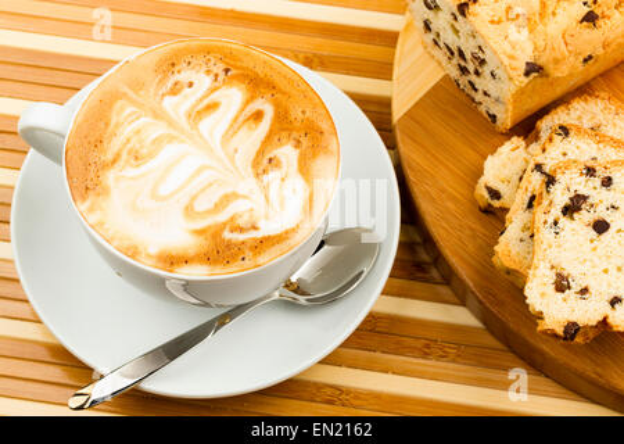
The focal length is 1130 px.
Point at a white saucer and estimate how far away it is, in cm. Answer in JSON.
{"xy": [156, 321], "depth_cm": 44.6}
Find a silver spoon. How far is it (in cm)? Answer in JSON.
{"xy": [298, 289], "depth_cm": 45.3}
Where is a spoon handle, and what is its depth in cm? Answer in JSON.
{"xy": [157, 358], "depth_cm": 42.7}
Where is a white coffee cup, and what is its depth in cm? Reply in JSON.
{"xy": [146, 276], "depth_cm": 40.8}
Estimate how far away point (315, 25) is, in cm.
55.7
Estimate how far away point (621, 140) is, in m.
0.487
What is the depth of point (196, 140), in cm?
42.6
